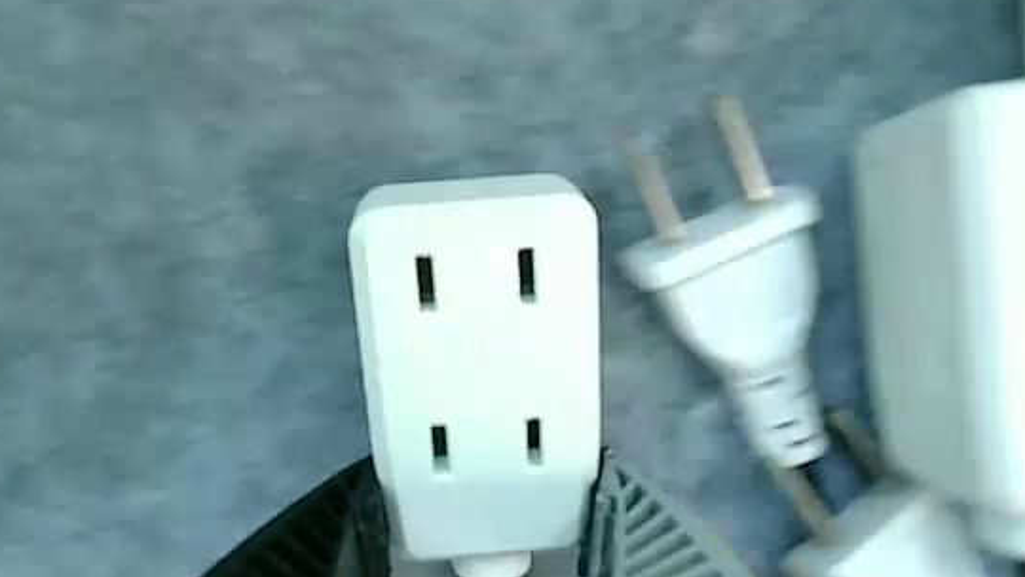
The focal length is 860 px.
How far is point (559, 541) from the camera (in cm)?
12.7
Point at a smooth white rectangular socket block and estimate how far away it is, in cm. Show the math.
Location: (477, 359)
Opposite edges: (365, 388), (598, 372)
Apparent size = sqrt((598 - 365)^2 + (388 - 372)^2) = 234 px
Physical size: about 3.2 cm
Distance = focal length * physical size / apparent size = 860 * 3.2 / 234 = 11.8 cm
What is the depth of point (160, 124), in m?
0.131
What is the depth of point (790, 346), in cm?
12.7
